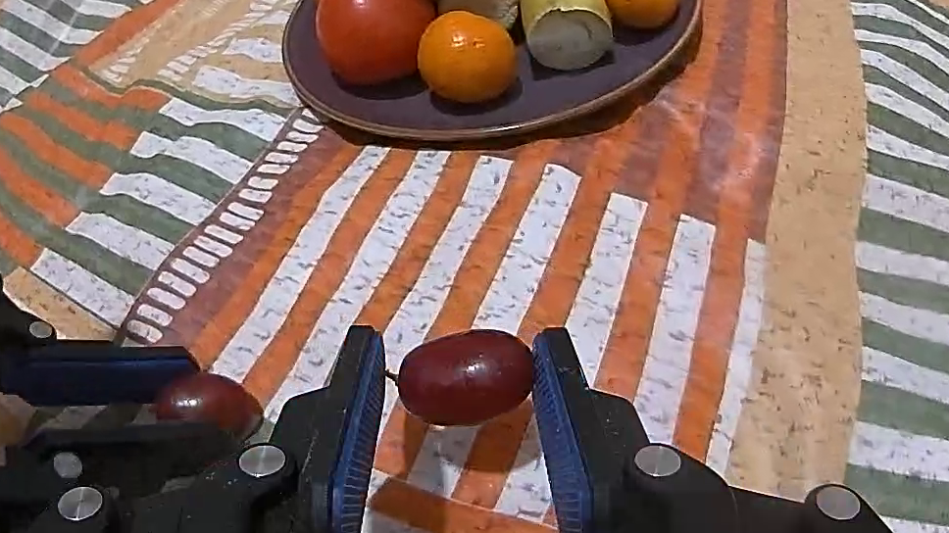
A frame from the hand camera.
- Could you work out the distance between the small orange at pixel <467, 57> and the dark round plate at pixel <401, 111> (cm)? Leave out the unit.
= 4
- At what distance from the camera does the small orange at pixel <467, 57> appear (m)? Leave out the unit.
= 0.21
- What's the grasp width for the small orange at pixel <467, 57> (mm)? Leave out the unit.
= 38
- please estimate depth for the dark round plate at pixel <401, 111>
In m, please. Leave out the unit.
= 0.24
